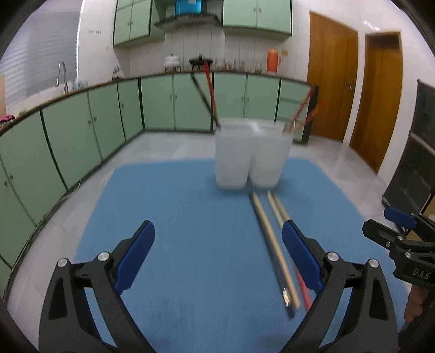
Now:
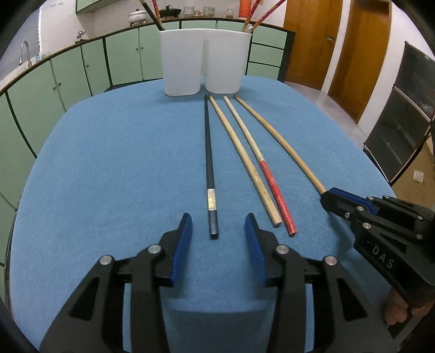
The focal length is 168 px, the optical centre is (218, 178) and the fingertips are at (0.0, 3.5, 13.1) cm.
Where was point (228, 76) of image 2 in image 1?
[271, 172]
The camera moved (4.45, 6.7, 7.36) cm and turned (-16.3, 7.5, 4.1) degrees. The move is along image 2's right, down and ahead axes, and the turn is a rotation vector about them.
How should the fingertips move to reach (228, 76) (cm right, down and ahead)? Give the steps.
In image 1: (271, 172)
Lens distortion: too large to triangulate
Estimated depth ≈ 25.0 cm
Right of the camera ≈ 1.7 cm
Down from the camera ≈ -17.6 cm
Offset = (right, down, depth) - fingertips = (1.7, -17.6, 25.0) - (0.0, 3.5, 13.1) = (1.7, -21.1, 11.9) cm
Between the fingers? no
